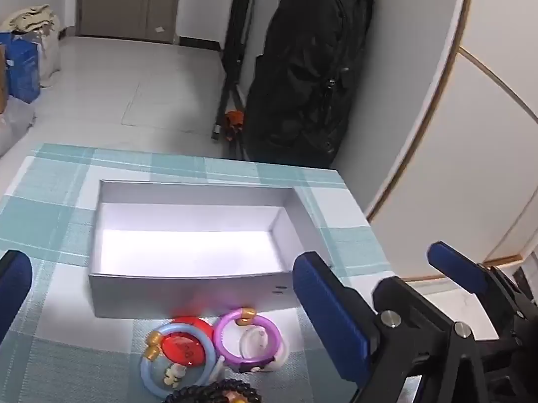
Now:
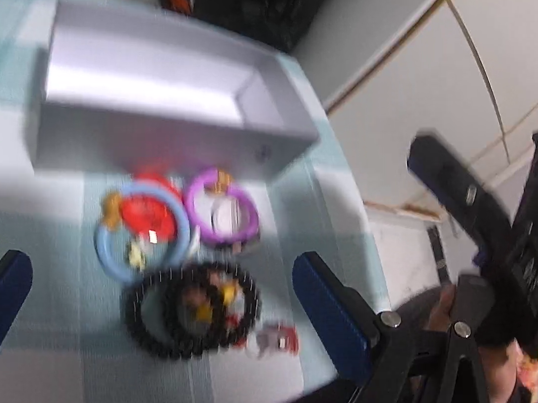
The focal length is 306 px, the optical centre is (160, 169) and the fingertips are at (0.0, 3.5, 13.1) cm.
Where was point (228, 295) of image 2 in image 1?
out of view
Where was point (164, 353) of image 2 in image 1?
out of view
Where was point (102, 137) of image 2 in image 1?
[145, 294]
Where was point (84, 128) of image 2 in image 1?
[130, 290]
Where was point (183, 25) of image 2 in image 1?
[211, 183]
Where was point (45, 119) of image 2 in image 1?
[97, 285]
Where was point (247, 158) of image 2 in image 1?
[267, 294]
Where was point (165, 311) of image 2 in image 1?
out of view
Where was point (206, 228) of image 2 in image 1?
[231, 355]
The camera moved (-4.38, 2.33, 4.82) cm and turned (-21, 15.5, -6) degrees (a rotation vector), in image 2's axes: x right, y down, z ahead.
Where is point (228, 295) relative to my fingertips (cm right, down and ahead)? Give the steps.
Same point in image 1: out of view, so can't triangulate
Depth ~ 14.6 cm
Right of the camera ~ 3.5 cm
Down from the camera ~ 6.5 cm
From the fingertips = (right, down, depth) - fingertips = (3.5, 6.5, 14.6) - (0.0, 3.5, 13.1) = (3.5, 3.0, 1.5) cm
Would closing now pinch that exact spot? no
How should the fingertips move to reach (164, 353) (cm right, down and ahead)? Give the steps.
Same point in image 1: out of view, so can't triangulate
Depth ~ 13.6 cm
Right of the camera ~ 0.2 cm
Down from the camera ~ 9.4 cm
From the fingertips = (right, down, depth) - fingertips = (0.2, 9.4, 13.6) - (0.0, 3.5, 13.1) = (0.2, 5.9, 0.5) cm
Would closing now pinch that exact spot? no
